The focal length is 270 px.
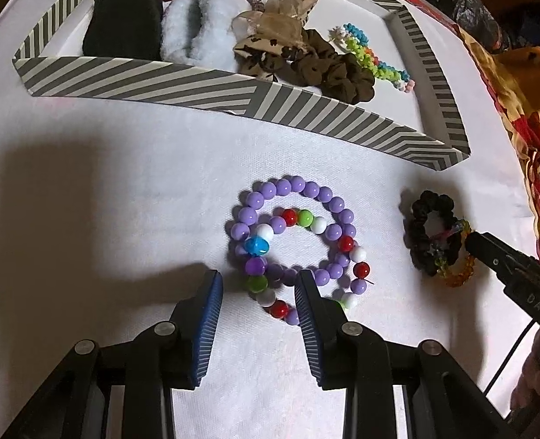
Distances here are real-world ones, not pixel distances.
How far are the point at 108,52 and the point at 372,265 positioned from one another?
202 millimetres

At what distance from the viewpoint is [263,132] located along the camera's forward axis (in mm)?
155

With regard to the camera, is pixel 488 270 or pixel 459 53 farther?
pixel 459 53

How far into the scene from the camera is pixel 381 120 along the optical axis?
5.64 inches

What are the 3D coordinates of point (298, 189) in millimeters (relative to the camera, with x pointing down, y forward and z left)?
(-16, 149, -16)

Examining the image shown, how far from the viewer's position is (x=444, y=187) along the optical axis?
20.6 centimetres

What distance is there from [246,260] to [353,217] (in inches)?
2.69

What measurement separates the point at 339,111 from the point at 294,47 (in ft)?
0.14

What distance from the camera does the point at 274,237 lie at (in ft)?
0.46

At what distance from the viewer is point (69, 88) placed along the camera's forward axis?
11.1 centimetres

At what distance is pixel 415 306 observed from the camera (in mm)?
165

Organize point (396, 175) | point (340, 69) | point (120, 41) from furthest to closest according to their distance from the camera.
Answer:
point (396, 175), point (340, 69), point (120, 41)

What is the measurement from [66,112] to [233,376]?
175 millimetres

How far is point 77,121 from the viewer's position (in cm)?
11.9

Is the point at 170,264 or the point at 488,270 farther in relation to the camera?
the point at 488,270

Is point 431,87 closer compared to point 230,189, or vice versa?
point 230,189

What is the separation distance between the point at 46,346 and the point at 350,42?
0.30 metres

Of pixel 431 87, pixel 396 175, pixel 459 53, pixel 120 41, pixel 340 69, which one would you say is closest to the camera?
pixel 120 41

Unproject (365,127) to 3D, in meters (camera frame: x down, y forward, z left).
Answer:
(-0.056, 0.153, -0.059)

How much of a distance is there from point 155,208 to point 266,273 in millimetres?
63

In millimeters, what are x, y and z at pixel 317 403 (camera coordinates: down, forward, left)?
(106, 129, -29)

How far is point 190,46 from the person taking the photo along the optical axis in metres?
0.11

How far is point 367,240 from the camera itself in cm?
16.2
